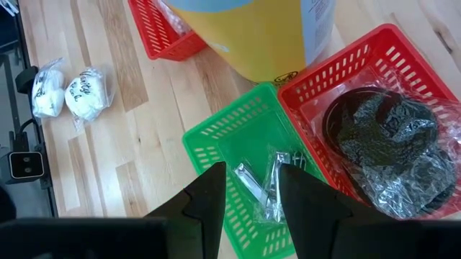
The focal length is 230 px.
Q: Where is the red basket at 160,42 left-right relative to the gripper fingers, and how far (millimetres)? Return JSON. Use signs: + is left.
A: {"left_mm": 102}
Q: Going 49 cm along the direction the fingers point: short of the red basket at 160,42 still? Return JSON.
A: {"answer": false}
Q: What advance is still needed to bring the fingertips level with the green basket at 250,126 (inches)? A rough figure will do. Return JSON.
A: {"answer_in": 7}
